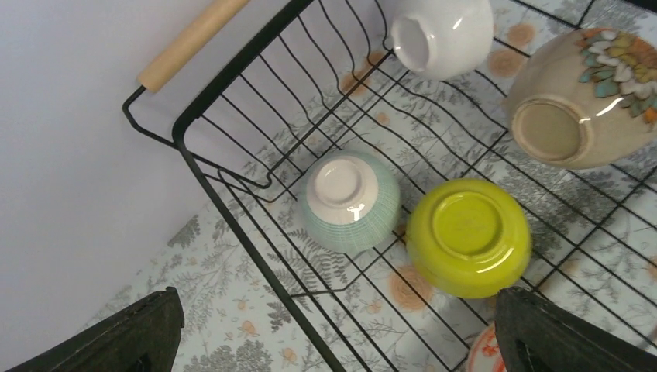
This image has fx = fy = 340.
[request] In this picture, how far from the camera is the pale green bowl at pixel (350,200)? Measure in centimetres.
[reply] approximately 31.0cm
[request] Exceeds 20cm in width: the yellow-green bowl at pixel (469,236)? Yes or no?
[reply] no
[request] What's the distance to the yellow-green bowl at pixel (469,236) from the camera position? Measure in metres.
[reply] approximately 0.279m
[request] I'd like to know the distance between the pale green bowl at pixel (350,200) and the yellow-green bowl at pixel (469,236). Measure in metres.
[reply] approximately 0.106m
